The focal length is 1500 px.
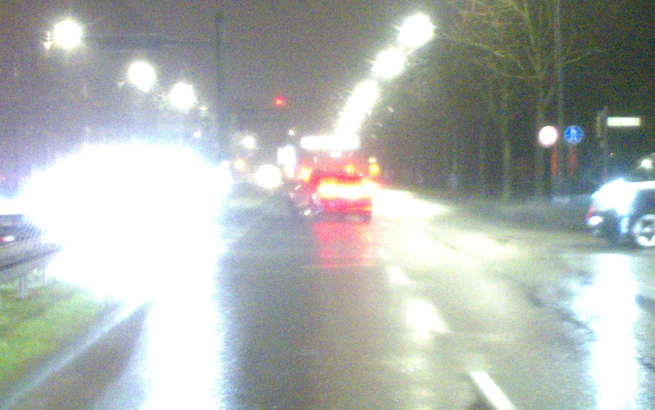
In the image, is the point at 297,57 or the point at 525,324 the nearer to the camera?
the point at 525,324

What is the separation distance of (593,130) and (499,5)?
15.2m

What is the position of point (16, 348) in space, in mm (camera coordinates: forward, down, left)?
(11298, 1074, 2341)

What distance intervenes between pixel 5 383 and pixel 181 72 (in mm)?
32537

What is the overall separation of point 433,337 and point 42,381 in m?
4.60

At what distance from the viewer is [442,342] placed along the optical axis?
13.7m

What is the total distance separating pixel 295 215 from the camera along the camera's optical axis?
42.3m

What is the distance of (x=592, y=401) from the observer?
33.8 ft

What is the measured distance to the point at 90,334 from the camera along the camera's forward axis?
1299cm

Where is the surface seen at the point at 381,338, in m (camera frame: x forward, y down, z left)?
(14.01, 1.24, -0.50)

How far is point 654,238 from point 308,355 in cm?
1612

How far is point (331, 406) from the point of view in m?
9.93

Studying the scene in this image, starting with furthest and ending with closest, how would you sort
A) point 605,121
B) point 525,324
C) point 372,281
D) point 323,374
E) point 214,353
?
point 605,121, point 372,281, point 525,324, point 214,353, point 323,374

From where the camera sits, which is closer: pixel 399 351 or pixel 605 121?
pixel 399 351

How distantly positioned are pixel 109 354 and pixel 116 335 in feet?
4.00

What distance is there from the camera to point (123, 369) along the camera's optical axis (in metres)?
11.8

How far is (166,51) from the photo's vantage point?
4565 cm

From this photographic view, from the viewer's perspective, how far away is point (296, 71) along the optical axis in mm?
42371

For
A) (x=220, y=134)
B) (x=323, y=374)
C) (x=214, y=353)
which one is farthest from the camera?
(x=220, y=134)

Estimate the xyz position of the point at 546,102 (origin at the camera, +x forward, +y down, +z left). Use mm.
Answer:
(52815, -3611, -7759)

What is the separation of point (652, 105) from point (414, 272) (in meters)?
25.2

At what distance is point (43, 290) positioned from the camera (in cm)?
1562

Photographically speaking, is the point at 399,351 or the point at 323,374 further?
the point at 399,351
